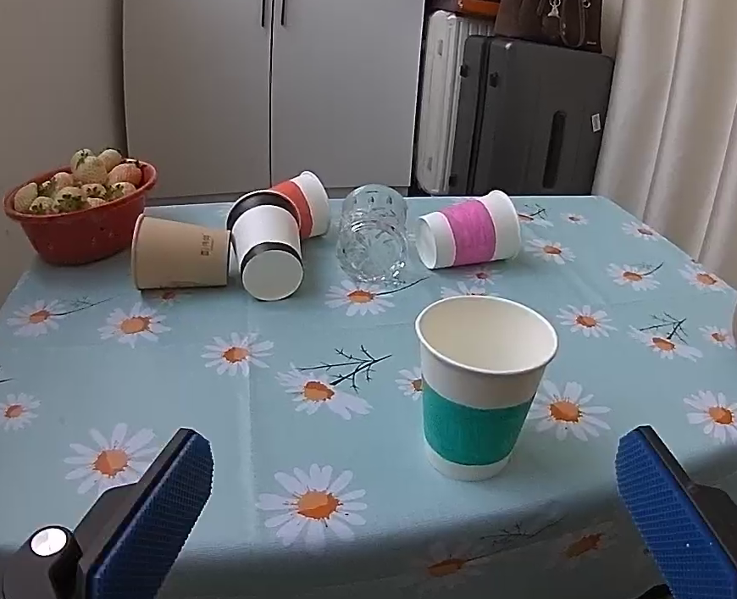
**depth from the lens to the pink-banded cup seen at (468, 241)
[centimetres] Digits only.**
50.0

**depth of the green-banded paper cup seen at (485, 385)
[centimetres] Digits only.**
24.6

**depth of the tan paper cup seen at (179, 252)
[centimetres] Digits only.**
44.0

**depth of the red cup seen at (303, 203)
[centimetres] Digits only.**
52.9

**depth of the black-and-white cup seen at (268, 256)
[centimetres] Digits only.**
43.5

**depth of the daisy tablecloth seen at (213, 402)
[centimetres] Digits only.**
34.5

